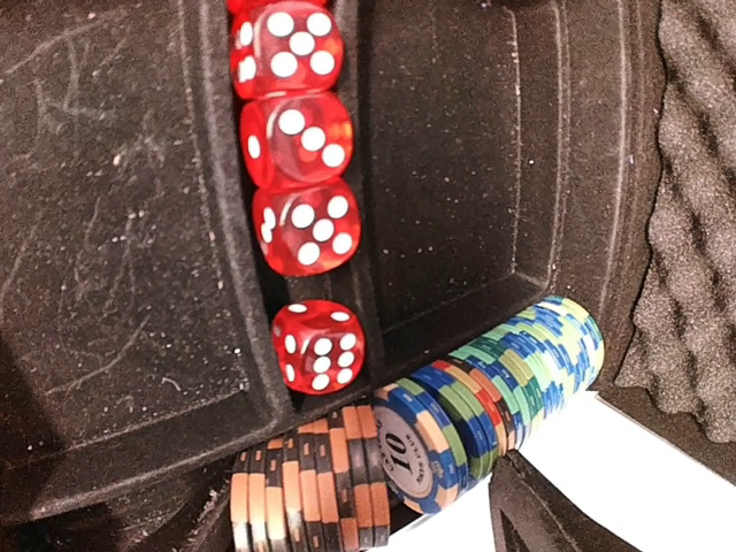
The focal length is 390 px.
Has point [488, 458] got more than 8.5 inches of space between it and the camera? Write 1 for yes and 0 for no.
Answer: 0
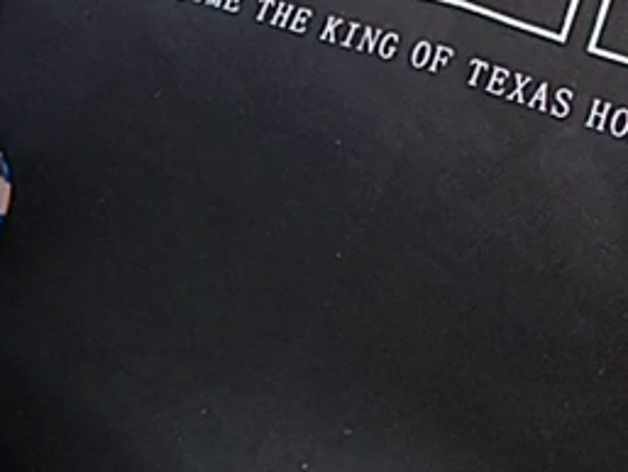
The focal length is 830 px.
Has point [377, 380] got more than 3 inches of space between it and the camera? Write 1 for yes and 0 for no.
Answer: 1
